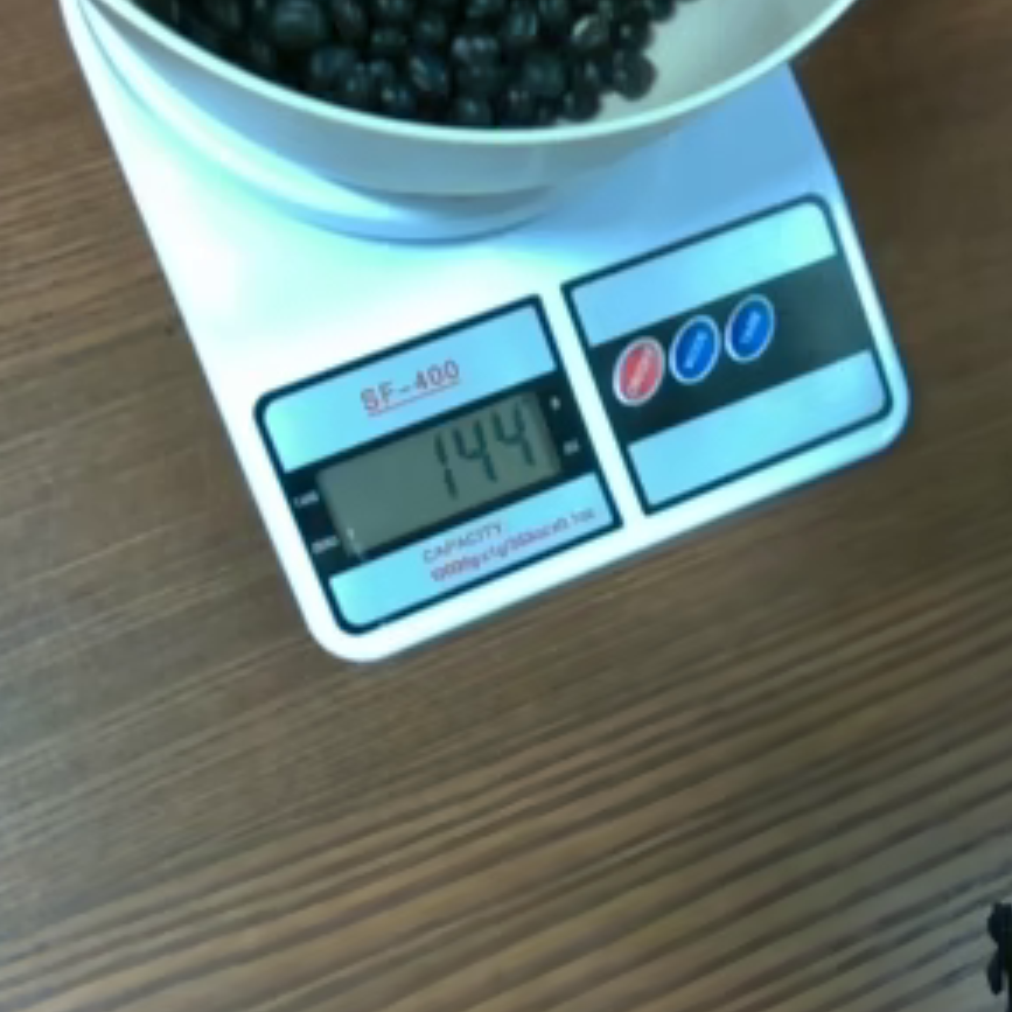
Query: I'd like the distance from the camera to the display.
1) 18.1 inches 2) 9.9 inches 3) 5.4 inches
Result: 2
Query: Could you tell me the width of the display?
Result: 0.8 inches
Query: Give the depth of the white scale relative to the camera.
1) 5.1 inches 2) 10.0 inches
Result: 2
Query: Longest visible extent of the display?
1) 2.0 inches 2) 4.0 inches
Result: 1
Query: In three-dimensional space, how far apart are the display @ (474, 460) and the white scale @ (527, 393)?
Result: 0.7 inches
